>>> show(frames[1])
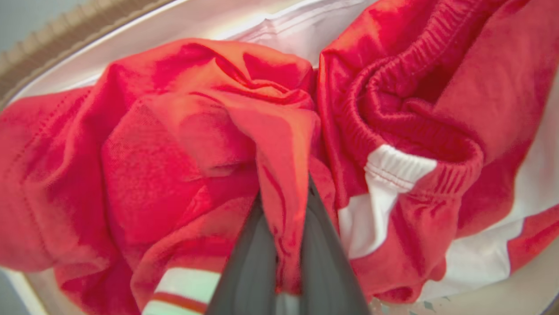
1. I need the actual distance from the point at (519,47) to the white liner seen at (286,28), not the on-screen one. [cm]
Approximately 11.3 cm
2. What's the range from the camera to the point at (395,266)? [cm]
Approximately 10.1 cm
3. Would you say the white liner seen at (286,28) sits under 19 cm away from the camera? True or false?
True
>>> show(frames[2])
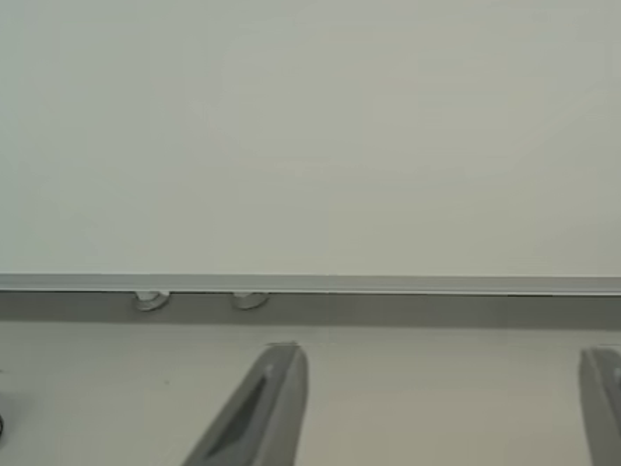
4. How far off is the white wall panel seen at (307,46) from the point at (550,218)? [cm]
Approximately 22.1 cm
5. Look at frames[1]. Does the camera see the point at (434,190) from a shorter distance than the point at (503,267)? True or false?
True
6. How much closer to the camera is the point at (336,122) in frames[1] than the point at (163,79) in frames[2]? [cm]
41.2 cm
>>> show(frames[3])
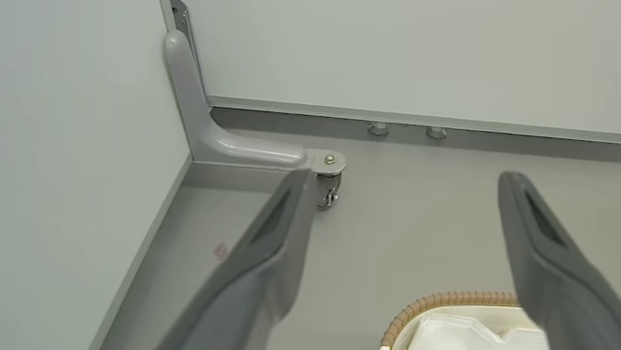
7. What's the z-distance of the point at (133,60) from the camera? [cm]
Approximately 47.6 cm
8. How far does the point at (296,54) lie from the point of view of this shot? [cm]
Approximately 66.5 cm
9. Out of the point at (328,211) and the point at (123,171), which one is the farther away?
The point at (328,211)
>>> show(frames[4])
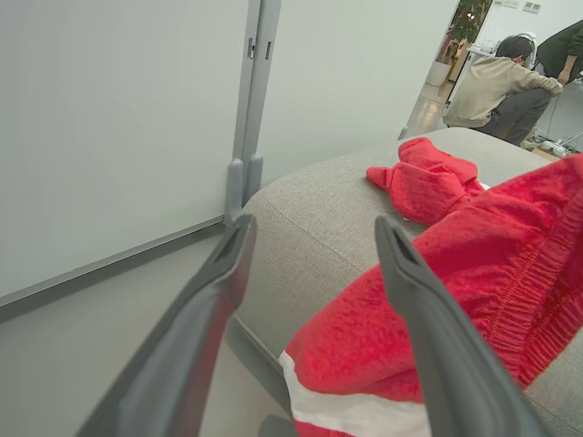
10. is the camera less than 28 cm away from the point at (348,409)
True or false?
True
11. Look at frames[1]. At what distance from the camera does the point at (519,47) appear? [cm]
Approximately 7.8 cm
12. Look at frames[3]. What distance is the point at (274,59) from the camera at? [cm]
Approximately 67.5 cm
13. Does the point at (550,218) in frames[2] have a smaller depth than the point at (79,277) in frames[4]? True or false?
True
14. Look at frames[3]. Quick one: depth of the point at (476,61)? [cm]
Approximately 62.7 cm
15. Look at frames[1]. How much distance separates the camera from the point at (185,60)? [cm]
Approximately 9.9 cm
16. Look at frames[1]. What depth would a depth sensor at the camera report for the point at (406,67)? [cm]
Approximately 10.4 cm
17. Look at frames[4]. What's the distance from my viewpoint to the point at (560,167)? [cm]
Approximately 14.4 cm
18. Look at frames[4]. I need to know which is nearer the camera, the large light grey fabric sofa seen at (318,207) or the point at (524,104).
The large light grey fabric sofa seen at (318,207)
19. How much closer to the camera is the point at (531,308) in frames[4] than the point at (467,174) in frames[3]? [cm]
58.9 cm
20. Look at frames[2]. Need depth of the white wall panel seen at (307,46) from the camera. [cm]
Approximately 48.7 cm
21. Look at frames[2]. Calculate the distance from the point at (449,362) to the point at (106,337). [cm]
Approximately 34.6 cm
